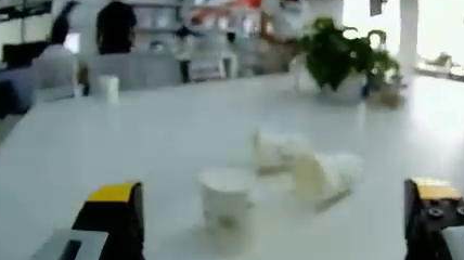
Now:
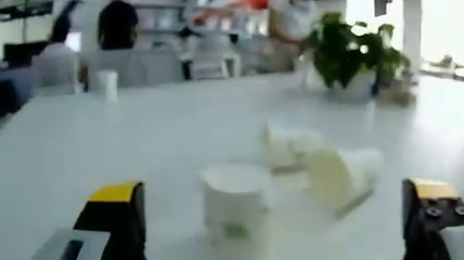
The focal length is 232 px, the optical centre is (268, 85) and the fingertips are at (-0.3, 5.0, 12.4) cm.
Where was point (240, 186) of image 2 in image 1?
[234, 185]
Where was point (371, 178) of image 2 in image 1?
[348, 180]
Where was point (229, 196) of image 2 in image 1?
[225, 195]
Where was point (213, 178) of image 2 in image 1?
[210, 179]
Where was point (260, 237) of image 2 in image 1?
[250, 231]
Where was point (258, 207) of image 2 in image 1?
[249, 206]
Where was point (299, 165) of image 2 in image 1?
[287, 166]
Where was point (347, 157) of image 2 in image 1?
[325, 162]
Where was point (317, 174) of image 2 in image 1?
[298, 177]
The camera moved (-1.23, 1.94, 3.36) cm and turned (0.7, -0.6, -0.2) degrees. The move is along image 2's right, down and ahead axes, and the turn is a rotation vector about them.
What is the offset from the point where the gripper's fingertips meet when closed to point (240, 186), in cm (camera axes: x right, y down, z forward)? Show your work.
In image 1: (234, 185)
Lens distortion: small
Without the rotation = (234, 185) rotated by (-0.7, 0.6, 0.2) degrees = (236, 188)
Disparity in x = 236 - 240 = -4 px, too small to triangulate
Depth ≈ 15.6 cm
Right of the camera ≈ -2.0 cm
Down from the camera ≈ 7.3 cm
Offset = (right, down, depth) - fingertips = (-2.0, 7.3, 15.6) - (-0.3, 5.0, 12.4) = (-1.7, 2.3, 3.2) cm
Between the fingers? no
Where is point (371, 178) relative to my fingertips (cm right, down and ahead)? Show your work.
In image 1: (348, 180)
Lens distortion: too large to triangulate
Depth ≈ 23.7 cm
Right of the camera ≈ 12.0 cm
Down from the camera ≈ 10.8 cm
Offset = (right, down, depth) - fingertips = (12.0, 10.8, 23.7) - (-0.3, 5.0, 12.4) = (12.3, 5.8, 11.3) cm
Between the fingers? no
